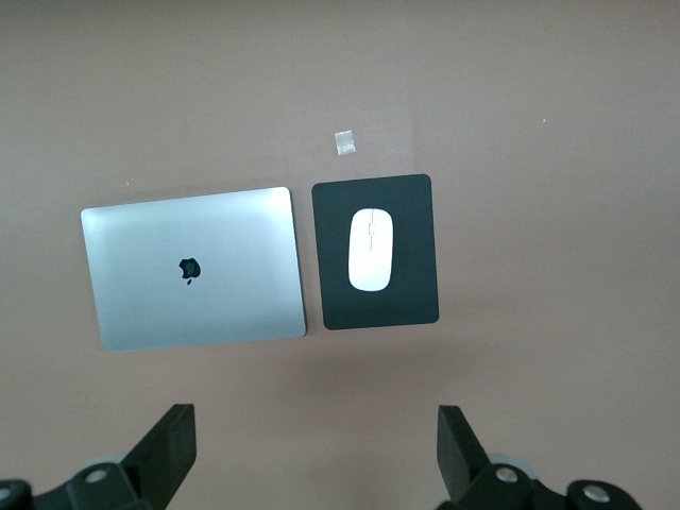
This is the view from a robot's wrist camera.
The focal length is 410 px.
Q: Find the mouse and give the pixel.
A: <371, 249>
